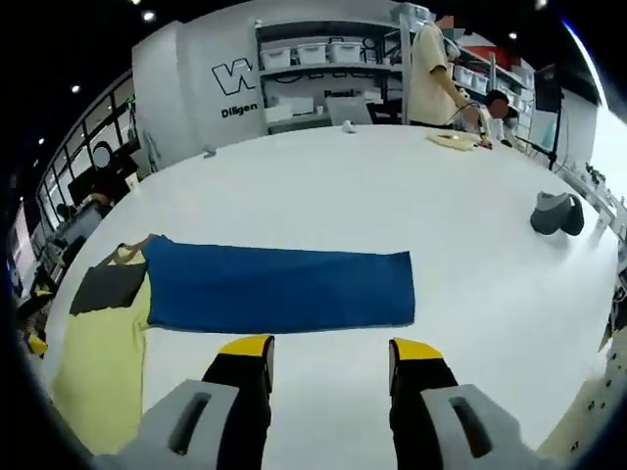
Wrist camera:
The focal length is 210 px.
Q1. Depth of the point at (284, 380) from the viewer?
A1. 0.142 m

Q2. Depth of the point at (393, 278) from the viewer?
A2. 0.211 m

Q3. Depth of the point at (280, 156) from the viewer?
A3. 0.576 m

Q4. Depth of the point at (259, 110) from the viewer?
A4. 2.058 m

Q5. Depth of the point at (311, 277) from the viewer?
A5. 0.223 m

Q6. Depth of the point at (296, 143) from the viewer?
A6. 0.682 m

